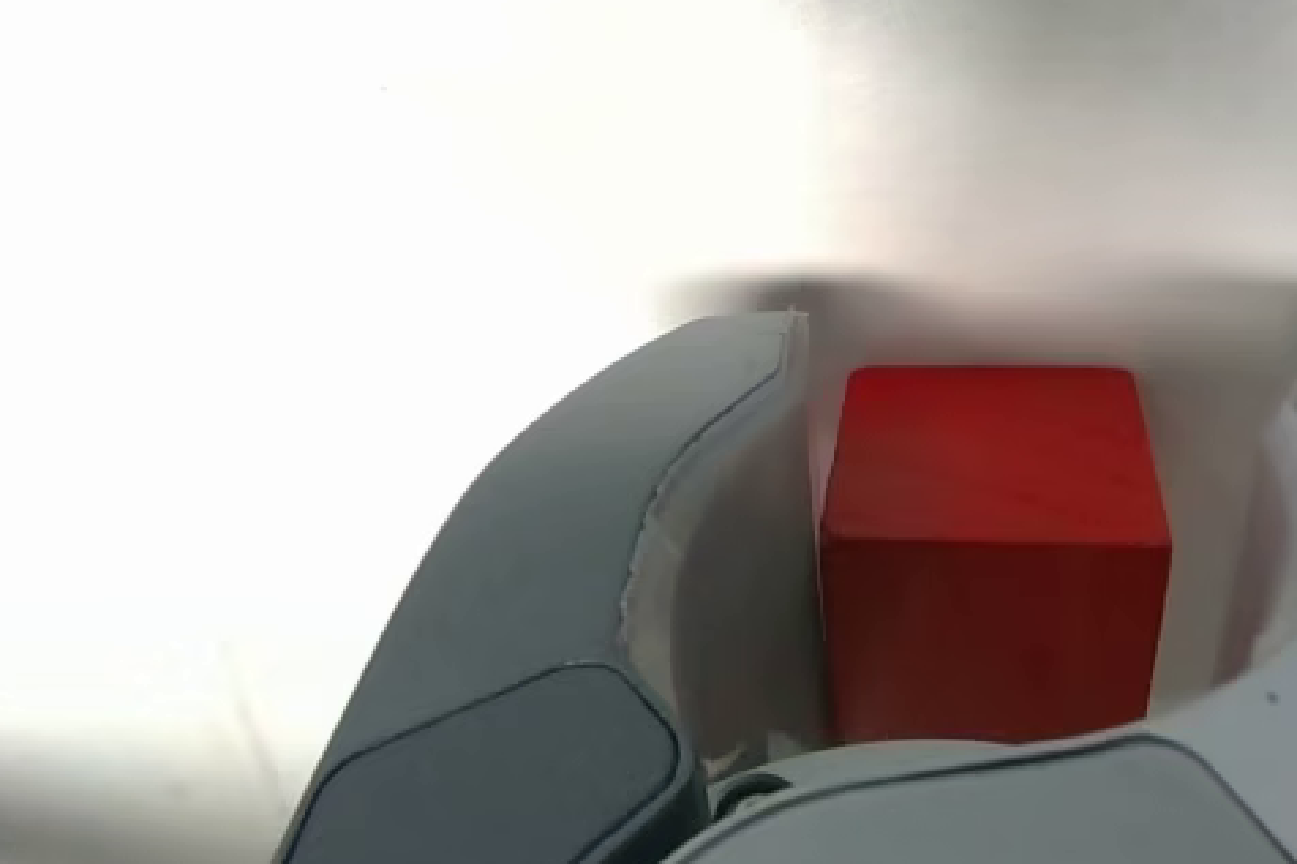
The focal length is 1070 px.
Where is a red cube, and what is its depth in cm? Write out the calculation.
Location: (995, 560)
Endpoints: (821, 553), (1170, 553)
Size in pixels = 1170 − 821 = 349 px
True size ≈ 3.7 cm
Distance from the camera = focal length × true size / size in pixels = 1070 × 3.7 / 349 = 11.3 cm
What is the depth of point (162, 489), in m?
0.188
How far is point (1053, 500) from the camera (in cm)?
11.9
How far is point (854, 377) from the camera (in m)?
0.150
